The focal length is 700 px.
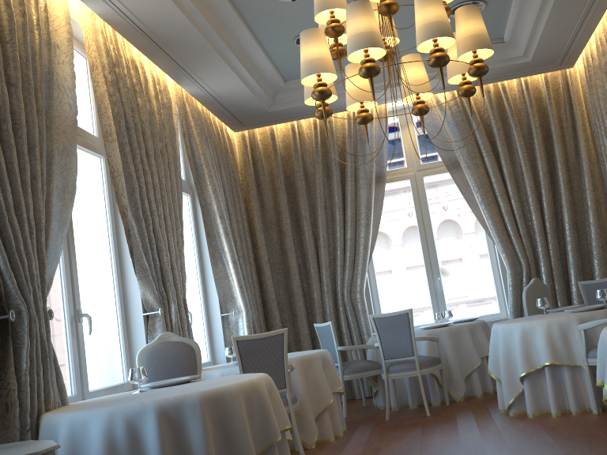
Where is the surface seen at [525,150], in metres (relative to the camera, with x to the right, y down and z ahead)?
(3.09, -1.07, 9.59)

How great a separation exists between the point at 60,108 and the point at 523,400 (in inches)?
188

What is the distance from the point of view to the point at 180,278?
7034 millimetres

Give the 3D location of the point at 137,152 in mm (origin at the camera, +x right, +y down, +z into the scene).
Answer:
(-1561, -715, 6697)

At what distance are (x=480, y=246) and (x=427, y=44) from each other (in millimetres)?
12214

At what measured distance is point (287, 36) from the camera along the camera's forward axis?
7.88 m

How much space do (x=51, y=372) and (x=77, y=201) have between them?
2660 mm

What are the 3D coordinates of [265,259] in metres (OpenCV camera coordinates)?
(-0.53, 0.46, 10.08)

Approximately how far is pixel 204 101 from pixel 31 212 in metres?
4.48

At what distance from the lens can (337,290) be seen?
9832mm

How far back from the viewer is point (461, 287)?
53.4 feet

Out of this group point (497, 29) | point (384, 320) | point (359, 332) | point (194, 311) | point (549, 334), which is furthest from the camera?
point (359, 332)

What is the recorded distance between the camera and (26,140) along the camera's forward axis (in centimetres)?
479

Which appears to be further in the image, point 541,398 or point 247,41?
point 247,41

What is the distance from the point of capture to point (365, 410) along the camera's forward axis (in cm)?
842

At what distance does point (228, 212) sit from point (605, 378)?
6.25 m

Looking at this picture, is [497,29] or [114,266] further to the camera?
[497,29]

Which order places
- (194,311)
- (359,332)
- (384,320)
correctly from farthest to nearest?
(359,332) → (194,311) → (384,320)

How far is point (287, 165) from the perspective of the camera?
10.4m

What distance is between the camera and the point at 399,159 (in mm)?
16870

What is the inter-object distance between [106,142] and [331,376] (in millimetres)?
3077

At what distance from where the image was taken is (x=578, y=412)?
596 cm

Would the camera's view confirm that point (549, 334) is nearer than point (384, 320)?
Yes
